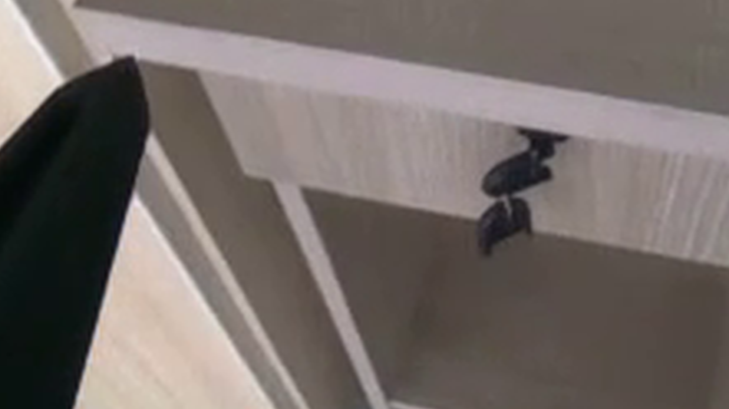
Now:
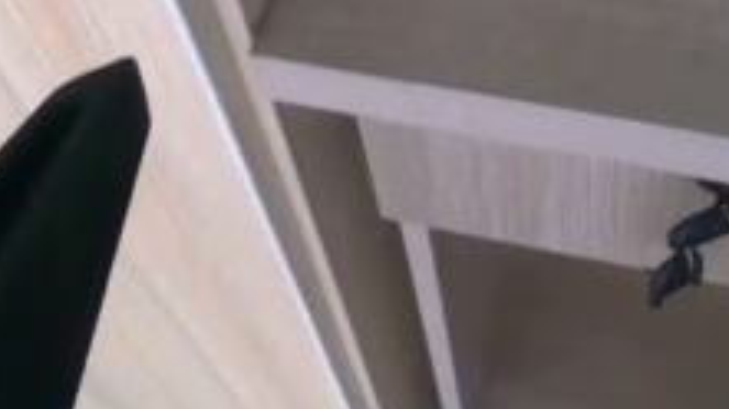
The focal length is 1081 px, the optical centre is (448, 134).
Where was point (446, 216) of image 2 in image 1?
[304, 172]
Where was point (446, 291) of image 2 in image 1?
[335, 255]
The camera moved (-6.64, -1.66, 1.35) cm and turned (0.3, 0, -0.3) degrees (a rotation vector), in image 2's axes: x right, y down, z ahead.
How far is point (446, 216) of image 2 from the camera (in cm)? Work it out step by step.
Match in image 1: (304, 172)
Lens distortion: small
Corrected for the turn = (304, 172) rotated by (-0.3, 0, 0.3) degrees = (304, 177)
Disparity in x = 304 - 446 = -142 px
Pixels from centre = 304 - 448 = -144 px
Depth = (focal length * move right - pixels from centre * move ahead) / disparity = (1081 * (-6.64) - (-144) * 1.35) / (-142) = (-7177.84 - (-194.4)) / (-142) = -6983.44 / (-142) = 49.2 cm
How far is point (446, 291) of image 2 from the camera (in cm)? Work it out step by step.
Match in image 1: (335, 255)
Lens distortion: small
Corrected for the turn = (335, 255) rotated by (-0.3, 0, 0.3) degrees = (334, 260)
Disparity in x = 334 - 446 = -112 px
Pixels from centre = 334 - 448 = -114 px
Depth = (focal length * move right - pixels from centre * move ahead) / disparity = (1081 * (-6.64) - (-114) * 1.35) / (-112) = (-7177.84 - (-153.9)) / (-112) = -7023.94 / (-112) = 62.7 cm
